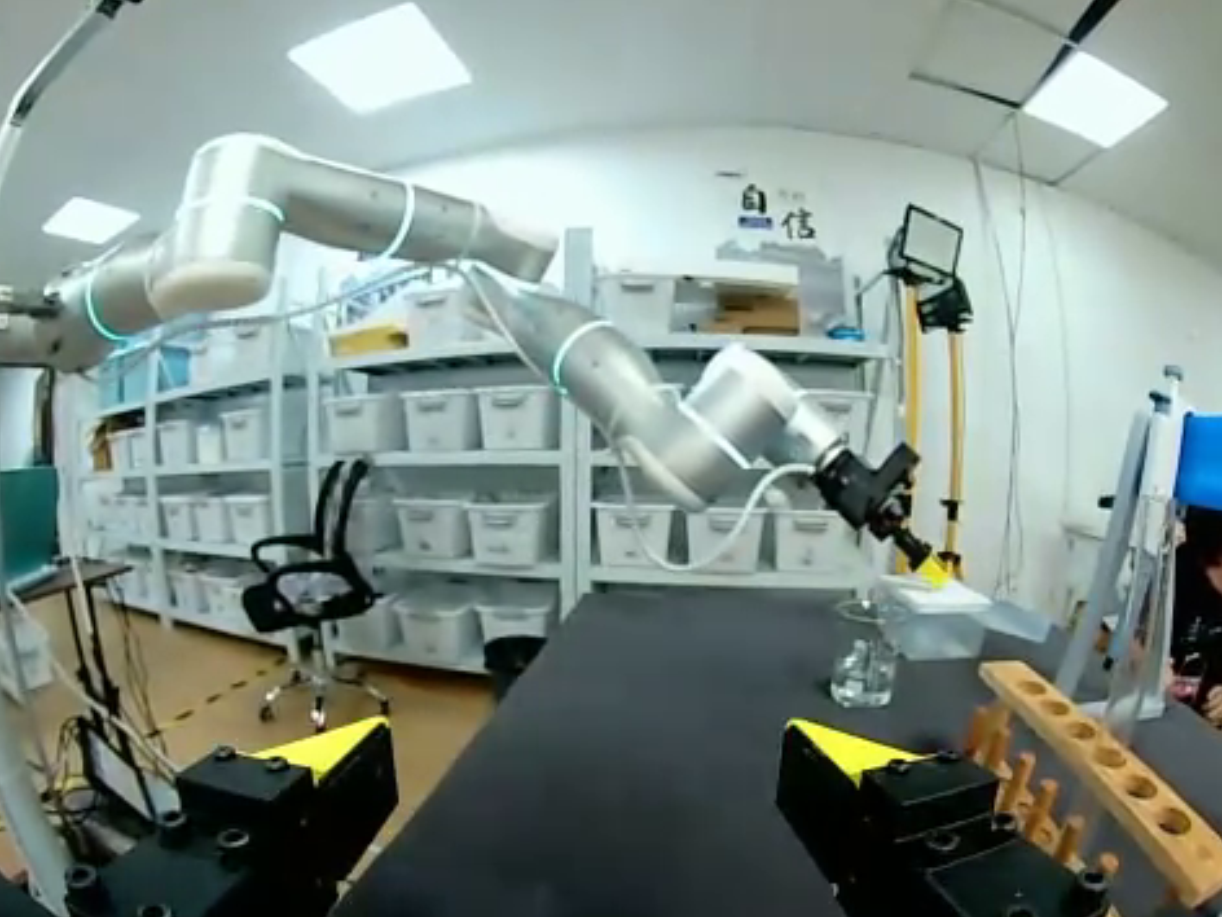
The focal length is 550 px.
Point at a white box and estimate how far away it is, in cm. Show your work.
Pixel: (519, 415)
Endpoints: (481, 421), (554, 415)
Apparent span = √((554 − 481)² + (421 − 415)²) = 73 px
Physical span ≈ 27.7 cm
Depth = focal length × physical span / apparent span = 550 × 27.7 / 73 = 208.7 cm
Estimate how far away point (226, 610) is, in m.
2.415
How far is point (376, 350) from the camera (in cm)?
208.0
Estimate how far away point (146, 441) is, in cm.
240.5
